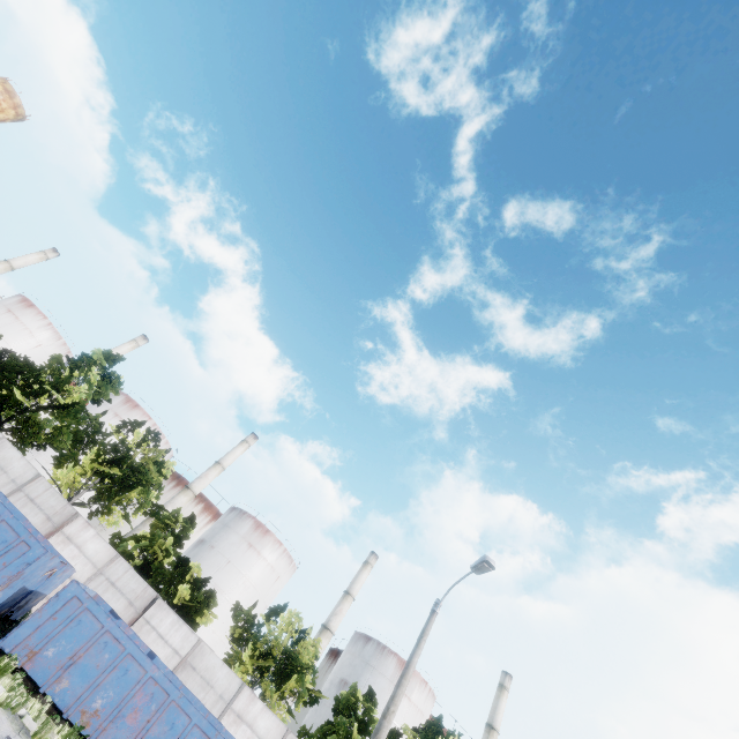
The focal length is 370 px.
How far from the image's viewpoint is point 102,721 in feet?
35.0

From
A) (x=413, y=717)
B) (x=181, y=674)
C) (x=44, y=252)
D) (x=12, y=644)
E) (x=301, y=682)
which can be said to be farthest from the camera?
(x=44, y=252)

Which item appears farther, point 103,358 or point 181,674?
point 103,358

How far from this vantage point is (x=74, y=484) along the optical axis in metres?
23.5

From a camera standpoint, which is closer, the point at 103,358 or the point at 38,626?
the point at 38,626

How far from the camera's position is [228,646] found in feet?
140

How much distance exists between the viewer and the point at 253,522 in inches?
1929

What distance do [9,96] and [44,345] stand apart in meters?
59.6

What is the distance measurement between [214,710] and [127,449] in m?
13.7

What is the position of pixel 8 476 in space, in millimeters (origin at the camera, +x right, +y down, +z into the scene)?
(-17944, 5312, 18375)

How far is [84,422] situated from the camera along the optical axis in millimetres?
23969

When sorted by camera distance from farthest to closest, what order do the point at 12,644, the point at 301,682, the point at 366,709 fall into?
the point at 366,709 > the point at 301,682 > the point at 12,644

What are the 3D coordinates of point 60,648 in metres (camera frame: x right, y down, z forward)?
(-9.33, 8.43, 11.16)

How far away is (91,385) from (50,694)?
62.0ft

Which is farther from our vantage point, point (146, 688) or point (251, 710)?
point (251, 710)

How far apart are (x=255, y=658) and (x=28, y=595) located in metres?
12.0

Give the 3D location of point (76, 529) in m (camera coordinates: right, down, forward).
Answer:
(-14.51, 7.93, 18.31)

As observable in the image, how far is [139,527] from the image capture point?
43438 mm

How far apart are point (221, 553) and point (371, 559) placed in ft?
68.0

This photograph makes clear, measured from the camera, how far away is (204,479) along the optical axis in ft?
161

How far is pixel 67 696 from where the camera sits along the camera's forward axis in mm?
10688

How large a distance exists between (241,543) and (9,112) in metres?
96.5

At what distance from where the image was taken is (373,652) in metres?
47.3
